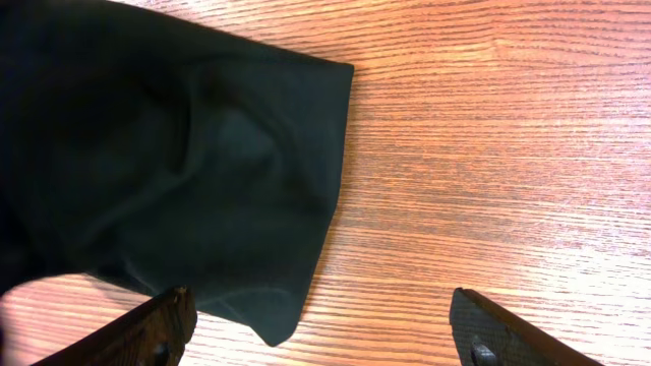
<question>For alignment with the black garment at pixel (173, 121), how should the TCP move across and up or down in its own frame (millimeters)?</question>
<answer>Left: 91 mm; up: 22 mm.</answer>
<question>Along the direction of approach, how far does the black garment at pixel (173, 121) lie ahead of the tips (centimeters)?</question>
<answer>12.5 cm.</answer>
